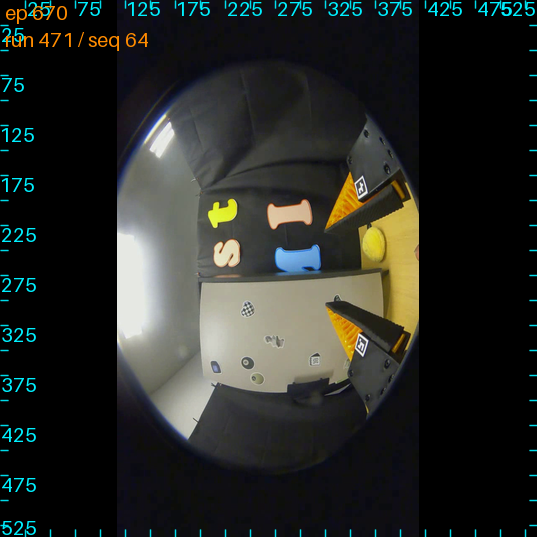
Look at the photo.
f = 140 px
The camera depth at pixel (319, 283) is 415 millimeters.
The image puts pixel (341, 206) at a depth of 100 millimeters.
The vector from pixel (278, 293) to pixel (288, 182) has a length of 650 millimeters.
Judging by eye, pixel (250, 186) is 763 millimeters from the camera.
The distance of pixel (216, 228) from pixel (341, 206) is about 922 millimeters.
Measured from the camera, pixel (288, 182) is 706 millimeters away.
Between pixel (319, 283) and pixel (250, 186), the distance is 738 millimeters.
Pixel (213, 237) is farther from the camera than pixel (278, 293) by 426 millimeters.
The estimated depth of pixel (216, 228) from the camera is 839 millimeters.
